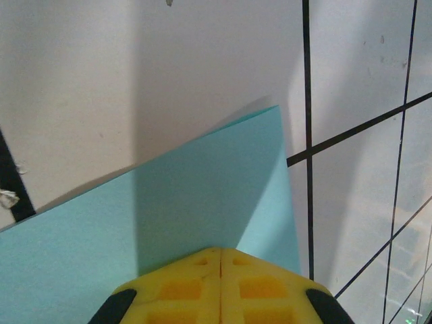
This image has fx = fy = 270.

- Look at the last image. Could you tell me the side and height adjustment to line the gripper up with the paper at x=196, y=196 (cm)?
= 0.7 left and 2.6 up
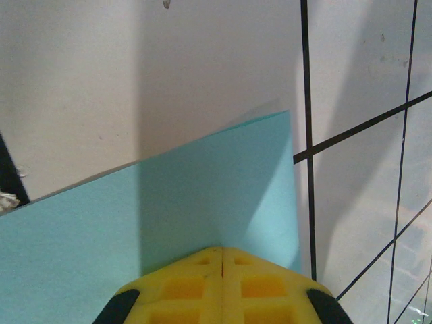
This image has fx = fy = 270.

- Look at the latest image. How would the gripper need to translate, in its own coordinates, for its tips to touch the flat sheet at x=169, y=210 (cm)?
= 1.5 left, 2.5 up and 0.5 back
